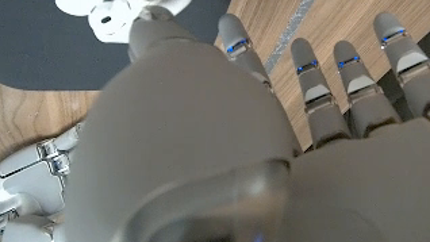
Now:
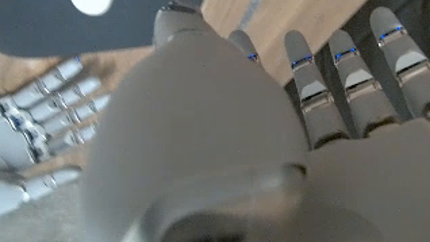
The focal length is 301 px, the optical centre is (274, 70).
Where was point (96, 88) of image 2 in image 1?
hidden
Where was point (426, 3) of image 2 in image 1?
out of view
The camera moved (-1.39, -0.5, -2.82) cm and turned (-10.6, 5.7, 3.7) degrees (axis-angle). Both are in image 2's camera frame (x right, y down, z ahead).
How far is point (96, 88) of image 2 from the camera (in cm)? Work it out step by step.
Match in image 1: hidden, so can't triangulate
Depth by eye: about 40.1 cm
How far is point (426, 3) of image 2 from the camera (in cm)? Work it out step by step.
Match in image 1: out of view, so can't triangulate
Depth by eye: about 48.7 cm
